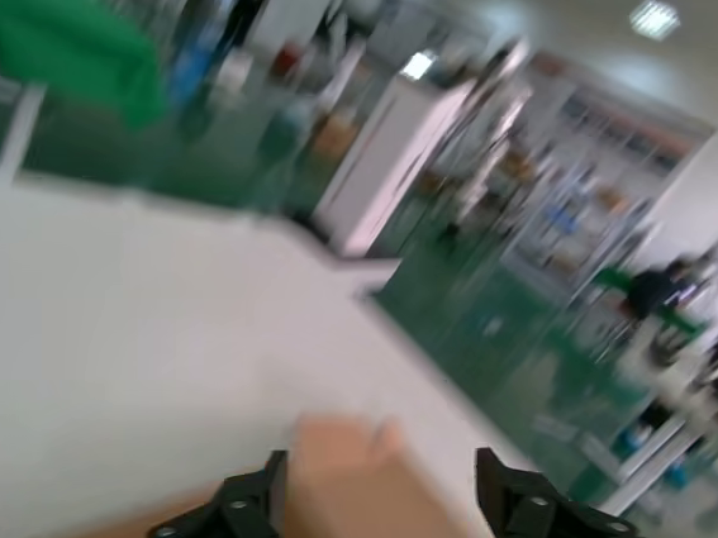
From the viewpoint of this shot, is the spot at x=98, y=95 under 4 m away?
Yes.
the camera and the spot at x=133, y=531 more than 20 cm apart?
Yes.
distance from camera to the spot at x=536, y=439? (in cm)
247.8 cm.
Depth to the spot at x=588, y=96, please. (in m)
5.883 m.
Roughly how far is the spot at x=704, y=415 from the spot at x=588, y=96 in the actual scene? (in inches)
212.2 in.
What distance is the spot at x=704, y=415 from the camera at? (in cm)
142.2 cm.
